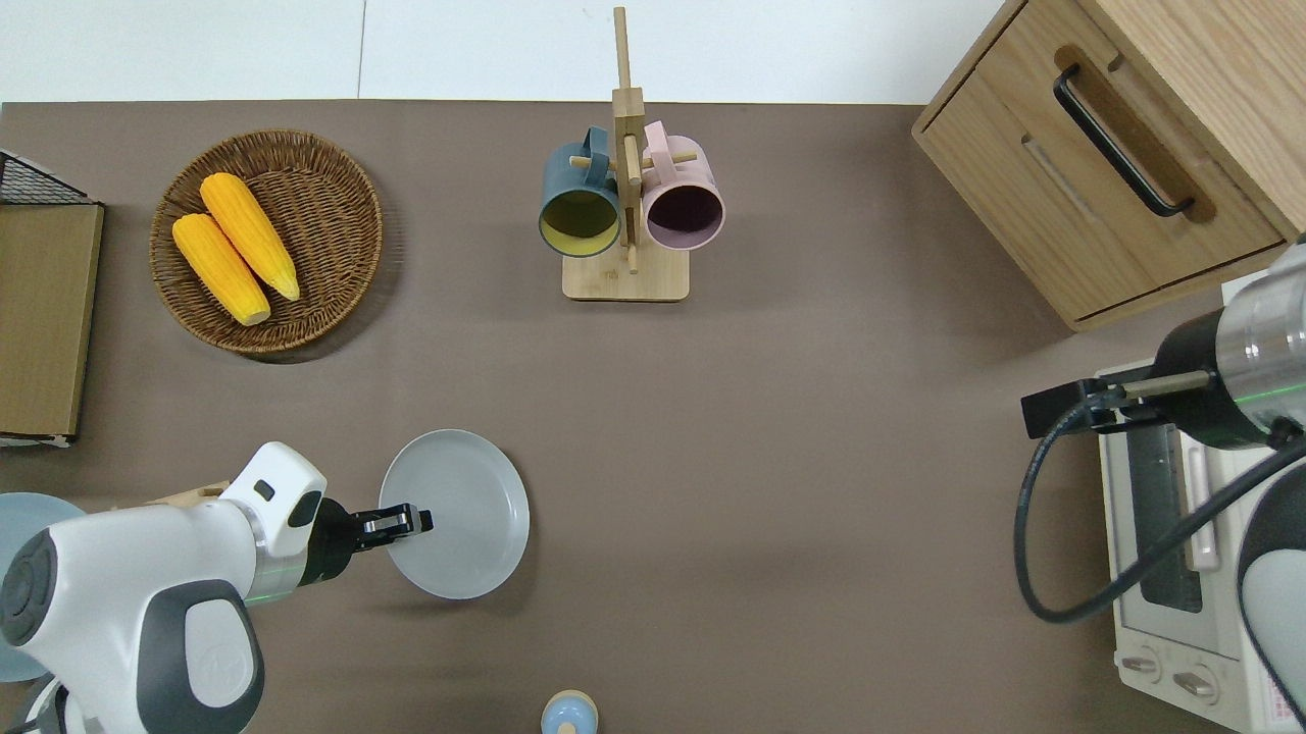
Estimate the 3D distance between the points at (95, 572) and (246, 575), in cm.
10.2
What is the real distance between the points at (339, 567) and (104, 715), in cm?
20.1
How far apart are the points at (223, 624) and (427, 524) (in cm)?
26.7
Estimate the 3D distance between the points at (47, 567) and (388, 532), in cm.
28.9
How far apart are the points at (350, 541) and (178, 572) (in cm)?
15.4
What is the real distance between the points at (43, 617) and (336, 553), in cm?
21.1
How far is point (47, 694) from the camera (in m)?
0.484
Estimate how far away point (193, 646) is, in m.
0.460
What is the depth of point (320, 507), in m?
0.623
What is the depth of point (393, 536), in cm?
69.6
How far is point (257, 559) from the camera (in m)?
0.540
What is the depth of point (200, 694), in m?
0.454
